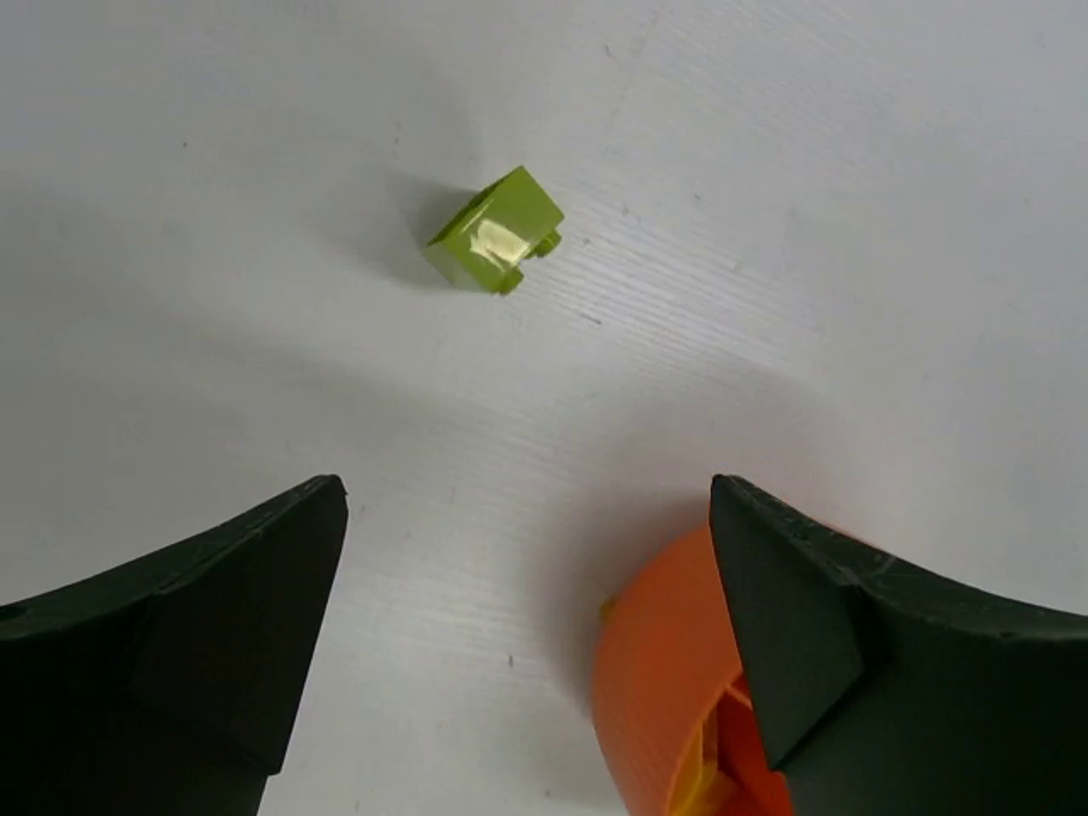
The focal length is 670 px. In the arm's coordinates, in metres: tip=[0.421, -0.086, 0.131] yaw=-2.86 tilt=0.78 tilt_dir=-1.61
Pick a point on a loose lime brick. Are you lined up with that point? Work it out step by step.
Loose lime brick: at (495, 235)
Going straight down, the gripper lands at: (446, 416)
Offset right in the image ≈ 0.006 m
Offset up in the image ≈ 0.062 m
Image right, in the arm's axes = (cos(yaw), sin(yaw)) = (cos(-2.86), sin(-2.86)) = (-0.961, -0.278)
Image up, in the arm's axes = (-sin(yaw), cos(yaw)) = (0.278, -0.961)
Move = offset right × image right + offset up × image up = 0.006 × (-0.961, -0.278) + 0.062 × (0.278, -0.961) = (0.011, -0.061) m
Target = tip + move = (0.421, -0.086) + (0.011, -0.061) = (0.432, -0.147) m
Length of the move = √(0.011² + (-0.061)²) = 0.062 m
Lined up (within 0.02 m)? 0.062 ≥ 0.02, so no
